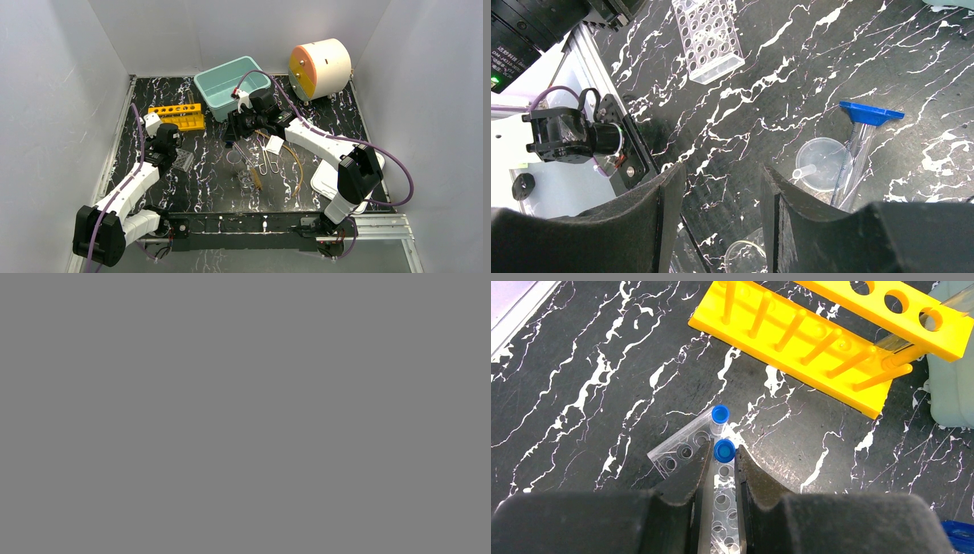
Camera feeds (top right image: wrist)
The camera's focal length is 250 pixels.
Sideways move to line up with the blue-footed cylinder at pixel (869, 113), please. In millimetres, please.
It's 132 mm right.
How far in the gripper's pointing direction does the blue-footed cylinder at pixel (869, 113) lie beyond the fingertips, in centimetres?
Around 8 cm to go.
